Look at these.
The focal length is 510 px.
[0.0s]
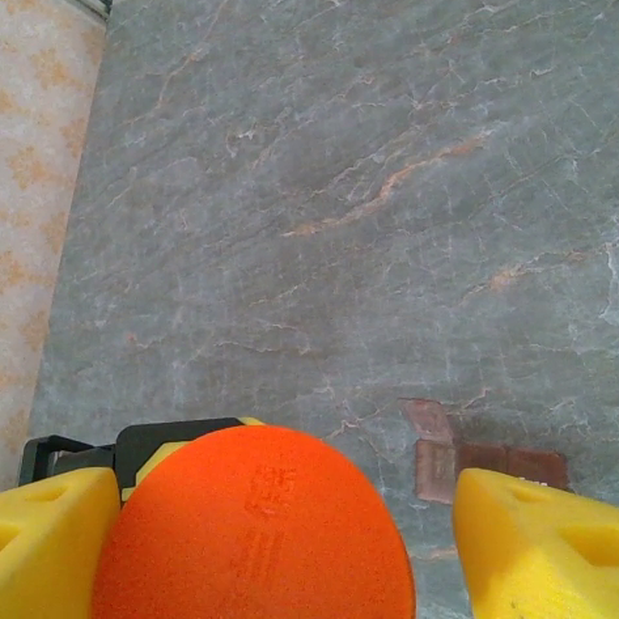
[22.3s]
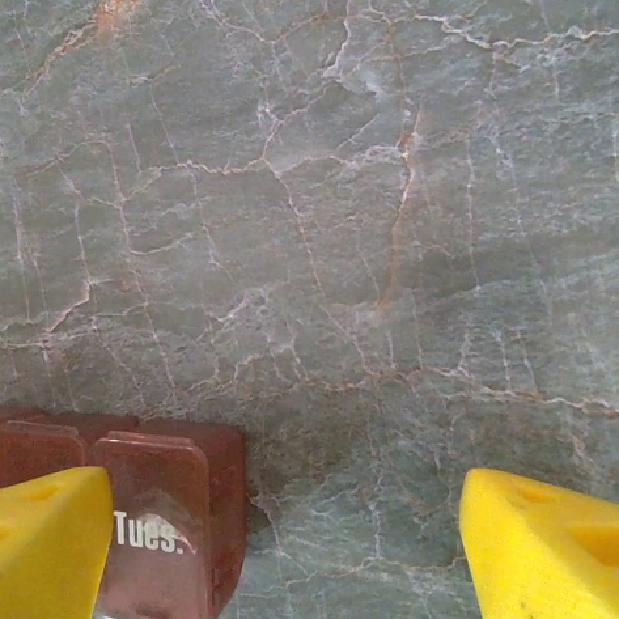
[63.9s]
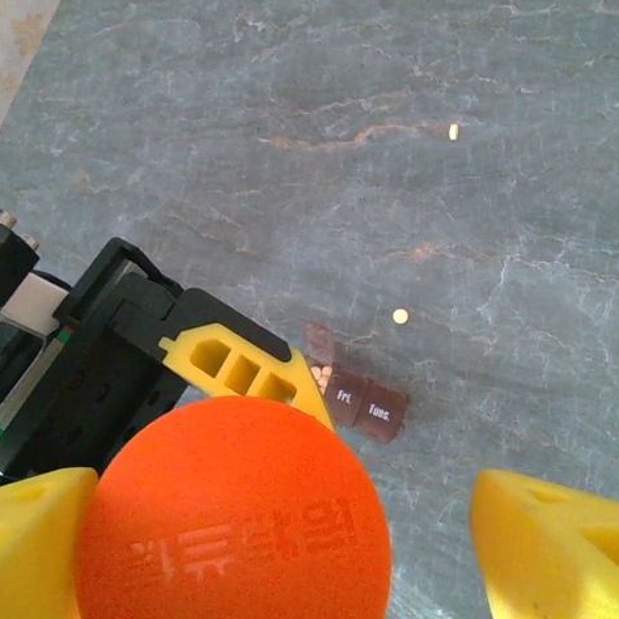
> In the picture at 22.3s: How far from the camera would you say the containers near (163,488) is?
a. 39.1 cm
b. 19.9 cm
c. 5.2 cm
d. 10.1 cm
d
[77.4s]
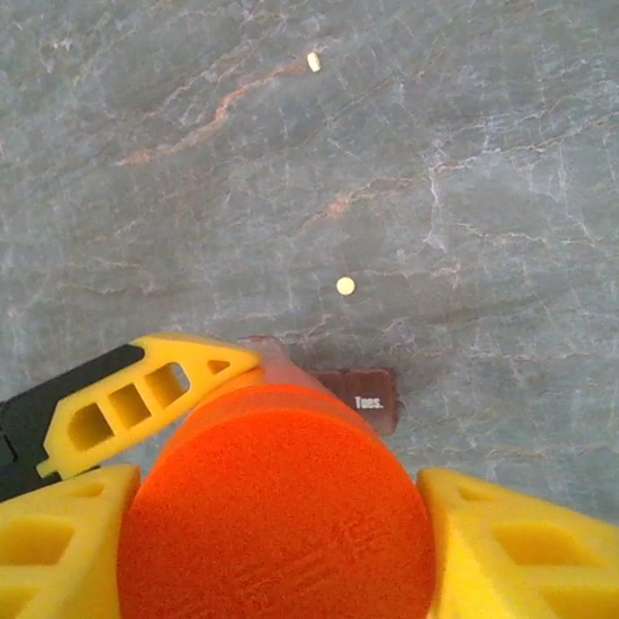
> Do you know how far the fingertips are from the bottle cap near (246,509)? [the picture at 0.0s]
1.8 cm
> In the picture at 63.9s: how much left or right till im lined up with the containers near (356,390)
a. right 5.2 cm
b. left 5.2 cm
a
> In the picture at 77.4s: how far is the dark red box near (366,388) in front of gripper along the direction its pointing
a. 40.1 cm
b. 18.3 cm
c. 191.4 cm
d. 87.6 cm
b
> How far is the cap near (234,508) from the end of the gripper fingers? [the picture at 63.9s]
1.8 cm
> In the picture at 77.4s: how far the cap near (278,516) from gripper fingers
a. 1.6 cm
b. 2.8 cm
a
